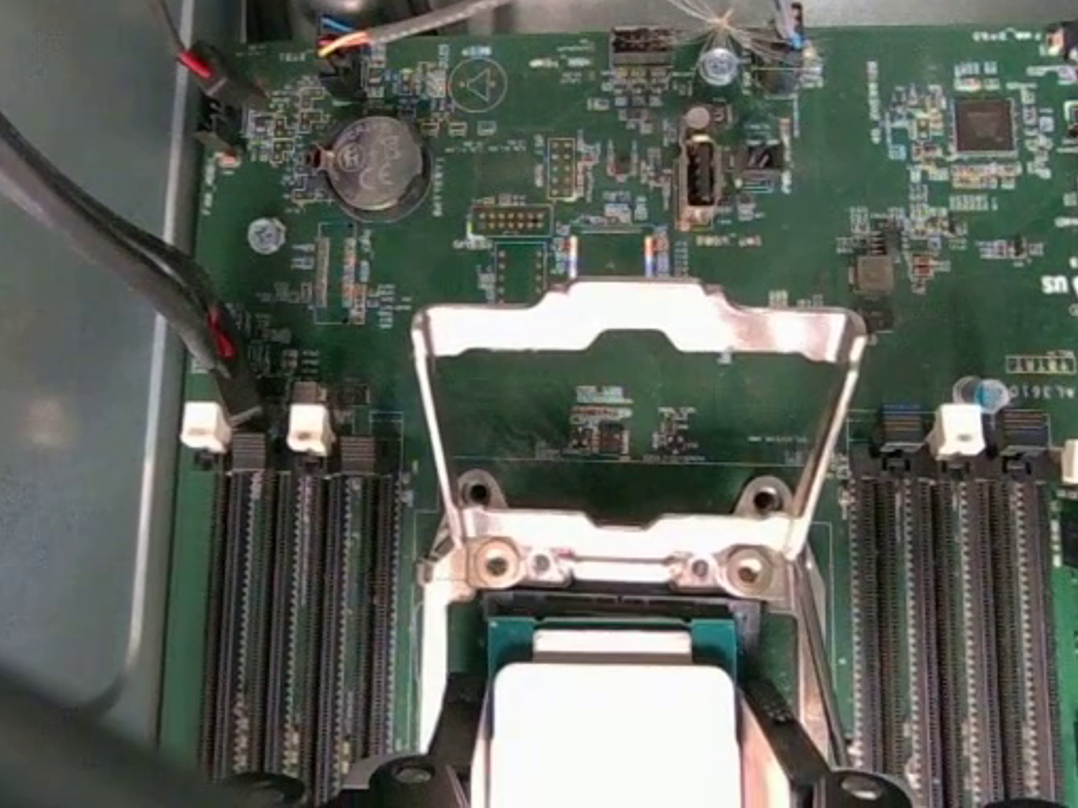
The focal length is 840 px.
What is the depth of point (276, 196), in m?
0.180
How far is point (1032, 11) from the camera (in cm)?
18.4
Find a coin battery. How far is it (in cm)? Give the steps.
Position in the image: (374, 162)
Edges: (347, 124), (413, 208)
Size in pixels = √((413 - 347)² + (208 - 124)²) = 107 px
True size ≈ 2.2 cm
Depth = focal length · true size / size in pixels = 840 · 2.2 / 107 = 17.3 cm
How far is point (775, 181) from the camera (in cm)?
16.9
